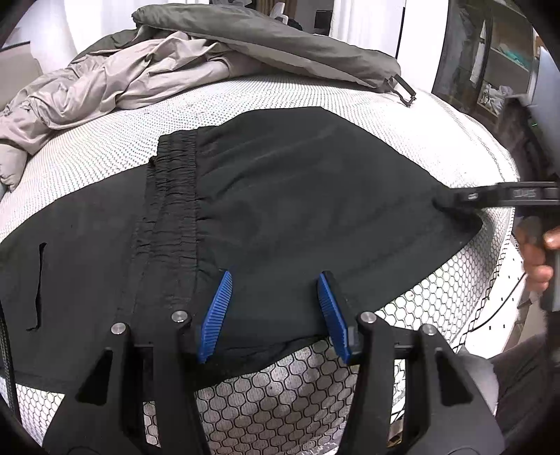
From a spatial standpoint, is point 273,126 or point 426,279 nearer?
point 426,279

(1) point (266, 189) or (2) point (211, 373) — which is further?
(1) point (266, 189)

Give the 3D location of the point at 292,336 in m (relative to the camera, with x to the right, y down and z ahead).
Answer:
(0.009, 0.063, 0.110)

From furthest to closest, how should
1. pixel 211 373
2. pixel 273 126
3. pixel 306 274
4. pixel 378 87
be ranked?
pixel 378 87 → pixel 273 126 → pixel 306 274 → pixel 211 373

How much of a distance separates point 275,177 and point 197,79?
0.499m

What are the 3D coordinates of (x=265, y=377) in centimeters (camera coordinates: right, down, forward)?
(-0.6, 8.5, 9.9)

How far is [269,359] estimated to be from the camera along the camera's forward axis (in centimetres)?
10.4

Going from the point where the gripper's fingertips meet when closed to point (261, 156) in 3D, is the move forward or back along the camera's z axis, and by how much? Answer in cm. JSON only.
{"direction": "forward", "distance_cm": 5.9}

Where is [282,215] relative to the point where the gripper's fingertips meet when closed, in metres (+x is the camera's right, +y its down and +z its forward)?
(0.005, -0.041, 0.025)

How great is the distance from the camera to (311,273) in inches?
5.20

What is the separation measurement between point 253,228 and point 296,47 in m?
0.563

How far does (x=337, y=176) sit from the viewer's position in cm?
18.3

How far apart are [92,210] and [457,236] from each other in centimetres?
36.0

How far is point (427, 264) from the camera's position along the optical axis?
0.139m

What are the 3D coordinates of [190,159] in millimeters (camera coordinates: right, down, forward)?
(-82, -63, 192)

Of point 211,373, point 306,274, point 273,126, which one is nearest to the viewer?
point 211,373

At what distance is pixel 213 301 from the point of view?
87mm

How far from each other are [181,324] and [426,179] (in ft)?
0.831

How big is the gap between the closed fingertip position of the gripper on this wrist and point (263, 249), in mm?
23

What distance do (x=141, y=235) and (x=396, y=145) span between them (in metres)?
0.371

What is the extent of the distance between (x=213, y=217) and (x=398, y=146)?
320 mm

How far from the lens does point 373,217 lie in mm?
160

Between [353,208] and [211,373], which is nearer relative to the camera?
[211,373]

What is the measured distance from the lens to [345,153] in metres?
0.201

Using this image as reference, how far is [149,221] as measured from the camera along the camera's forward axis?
5.89 inches

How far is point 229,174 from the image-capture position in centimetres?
17.7

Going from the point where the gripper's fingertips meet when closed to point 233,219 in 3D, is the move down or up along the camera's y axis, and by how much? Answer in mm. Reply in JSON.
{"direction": "up", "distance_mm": 38}
